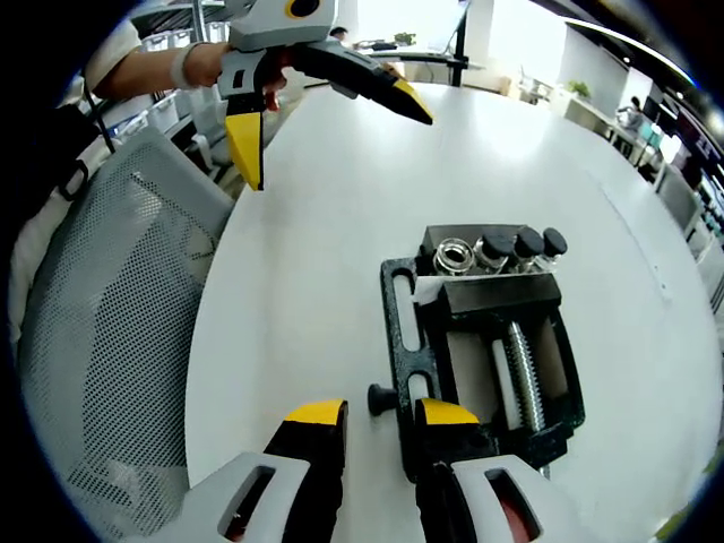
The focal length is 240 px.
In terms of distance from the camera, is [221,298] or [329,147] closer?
[221,298]

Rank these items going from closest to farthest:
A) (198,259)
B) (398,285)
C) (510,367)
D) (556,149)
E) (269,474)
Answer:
(269,474), (510,367), (398,285), (198,259), (556,149)

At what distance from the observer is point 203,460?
0.109 meters

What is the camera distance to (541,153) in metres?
0.306

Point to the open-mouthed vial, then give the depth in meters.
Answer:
[453,258], 0.136 meters

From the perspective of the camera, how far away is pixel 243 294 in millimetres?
177

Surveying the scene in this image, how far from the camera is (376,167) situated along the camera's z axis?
0.844 ft

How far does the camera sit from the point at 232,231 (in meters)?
0.215

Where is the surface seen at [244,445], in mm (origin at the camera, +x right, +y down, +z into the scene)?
(-86, 106, 120)

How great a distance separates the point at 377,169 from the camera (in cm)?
25.5

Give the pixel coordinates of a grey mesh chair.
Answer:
(114, 318)

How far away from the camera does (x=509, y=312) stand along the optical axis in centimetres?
12.1

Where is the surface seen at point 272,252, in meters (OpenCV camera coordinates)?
(-0.089, -0.031, 0.198)

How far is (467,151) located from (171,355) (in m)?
0.432

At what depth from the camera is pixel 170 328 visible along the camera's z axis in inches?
6.53

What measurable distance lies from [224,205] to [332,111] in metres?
0.305

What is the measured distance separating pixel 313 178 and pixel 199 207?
0.138 meters

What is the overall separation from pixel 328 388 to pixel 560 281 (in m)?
0.218

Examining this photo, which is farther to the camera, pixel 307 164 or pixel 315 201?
pixel 307 164
